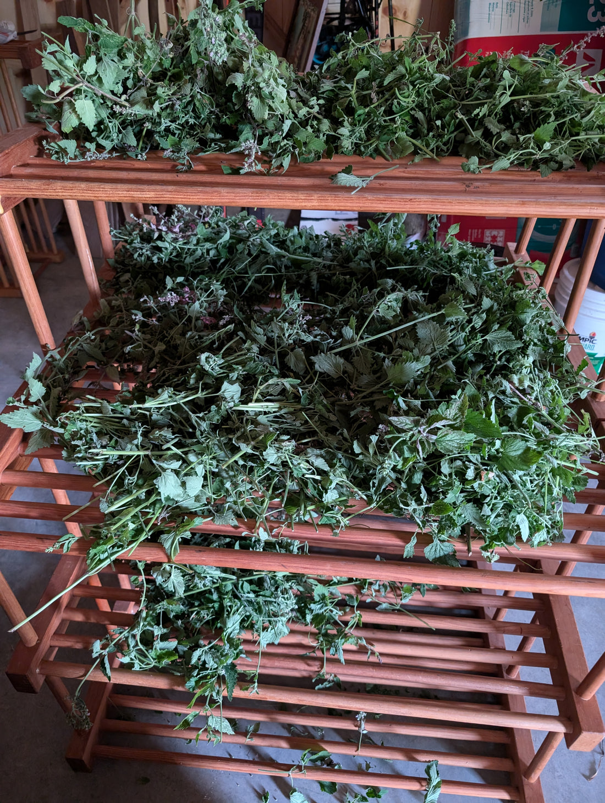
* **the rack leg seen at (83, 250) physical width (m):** 0.02
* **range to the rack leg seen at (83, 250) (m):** 1.24
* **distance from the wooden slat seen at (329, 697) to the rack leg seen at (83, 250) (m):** 0.76
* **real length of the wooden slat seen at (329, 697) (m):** 0.77
